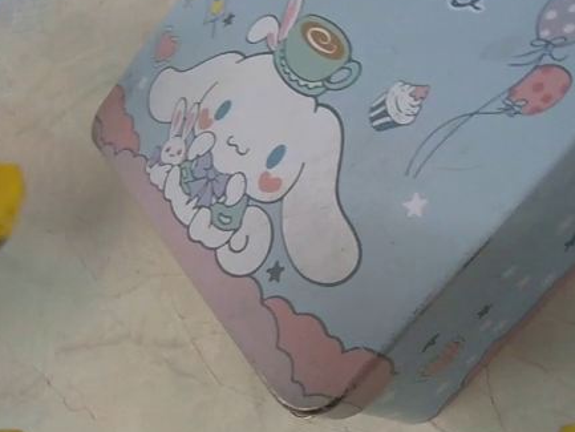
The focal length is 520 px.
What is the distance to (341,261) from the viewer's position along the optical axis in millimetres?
133

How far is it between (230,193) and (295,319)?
0.165 feet

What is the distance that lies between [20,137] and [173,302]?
27.1cm

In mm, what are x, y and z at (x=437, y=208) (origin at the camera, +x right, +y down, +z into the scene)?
(35, -2, 124)

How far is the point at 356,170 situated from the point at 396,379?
5.6 cm

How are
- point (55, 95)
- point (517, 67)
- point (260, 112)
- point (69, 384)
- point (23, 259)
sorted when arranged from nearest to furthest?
point (517, 67) < point (260, 112) < point (69, 384) < point (23, 259) < point (55, 95)

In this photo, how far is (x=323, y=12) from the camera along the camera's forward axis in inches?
6.76

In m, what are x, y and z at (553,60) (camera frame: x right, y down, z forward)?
(0.060, -0.035, 0.121)

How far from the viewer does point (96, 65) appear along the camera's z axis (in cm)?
41.8

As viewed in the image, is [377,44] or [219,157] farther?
[219,157]

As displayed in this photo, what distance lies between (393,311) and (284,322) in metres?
0.030

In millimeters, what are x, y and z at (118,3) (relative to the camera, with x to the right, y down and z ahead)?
(-137, -172, 436)

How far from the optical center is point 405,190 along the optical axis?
0.130 metres

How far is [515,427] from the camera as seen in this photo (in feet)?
0.531

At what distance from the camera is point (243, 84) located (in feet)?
0.596

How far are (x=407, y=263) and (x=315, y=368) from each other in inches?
1.33

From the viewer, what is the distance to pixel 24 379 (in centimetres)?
31.6

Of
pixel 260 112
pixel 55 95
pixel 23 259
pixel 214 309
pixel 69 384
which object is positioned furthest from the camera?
pixel 55 95

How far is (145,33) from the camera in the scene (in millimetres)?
392

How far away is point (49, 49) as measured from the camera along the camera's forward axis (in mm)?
481

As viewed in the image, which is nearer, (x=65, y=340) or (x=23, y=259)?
(x=65, y=340)

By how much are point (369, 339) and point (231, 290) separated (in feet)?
0.153

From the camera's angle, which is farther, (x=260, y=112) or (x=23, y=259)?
(x=23, y=259)
